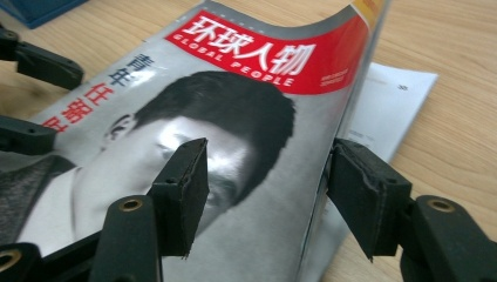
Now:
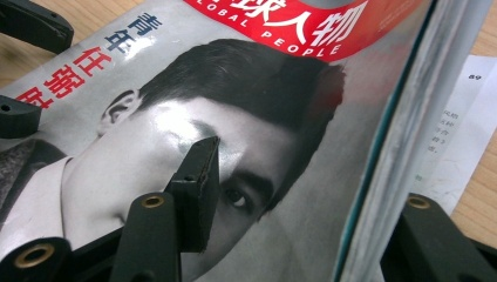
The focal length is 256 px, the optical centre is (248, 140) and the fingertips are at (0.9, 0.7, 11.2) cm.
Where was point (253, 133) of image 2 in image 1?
[221, 143]
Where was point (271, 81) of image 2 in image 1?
[237, 101]
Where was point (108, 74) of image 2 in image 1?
[111, 103]
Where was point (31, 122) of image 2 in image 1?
[48, 142]
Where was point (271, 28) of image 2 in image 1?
[240, 60]
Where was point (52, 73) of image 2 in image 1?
[67, 105]
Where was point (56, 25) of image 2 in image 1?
[71, 69]
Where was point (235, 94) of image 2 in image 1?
[208, 112]
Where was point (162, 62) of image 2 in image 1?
[153, 92]
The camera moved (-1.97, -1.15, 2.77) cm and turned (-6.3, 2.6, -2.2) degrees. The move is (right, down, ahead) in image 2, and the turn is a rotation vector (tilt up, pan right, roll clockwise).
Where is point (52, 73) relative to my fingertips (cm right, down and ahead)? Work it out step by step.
Same point in image 1: (67, 105)
Lens distortion: small
With the camera's turn undone = (67, 105) rotated by (6.3, -2.6, 2.2) degrees = (47, 66)
Shift in y = 66 - 73 = -7 px, too small to triangulate
Depth ≈ 14.8 cm
Right of the camera ≈ -11.5 cm
Down from the camera ≈ -3.9 cm
Offset = (right, down, depth) - fingertips = (-11.5, -3.9, 14.8) - (0.9, 0.7, 11.2) = (-12.4, -4.6, 3.6) cm
Would closing now pinch that exact spot? no
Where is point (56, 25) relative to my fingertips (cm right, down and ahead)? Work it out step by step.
Same point in image 1: (71, 69)
Lens distortion: small
With the camera's turn undone = (71, 69) rotated by (6.3, -2.6, 2.2) degrees = (49, 27)
Shift in x = 49 - 56 = -7 px, too small to triangulate
Depth ≈ 14.6 cm
Right of the camera = (x - centre x) · depth / focal length = (56 - 248) · 14.6 / 256 = -10.9 cm
Down from the camera = (y - centre y) · depth / focal length = (25 - 140) · 14.6 / 256 = -6.6 cm
Offset = (right, down, depth) - fingertips = (-10.9, -6.6, 14.6) - (0.9, 0.7, 11.2) = (-11.8, -7.3, 3.4) cm
Would closing now pinch that exact spot? no
